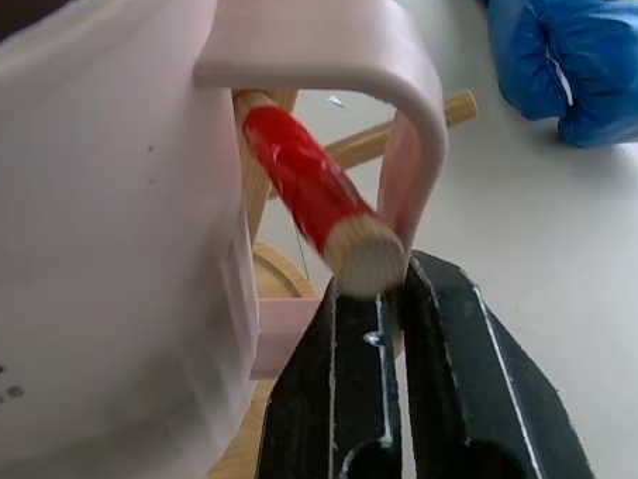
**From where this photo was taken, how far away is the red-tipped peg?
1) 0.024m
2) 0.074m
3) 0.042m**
2) 0.074m

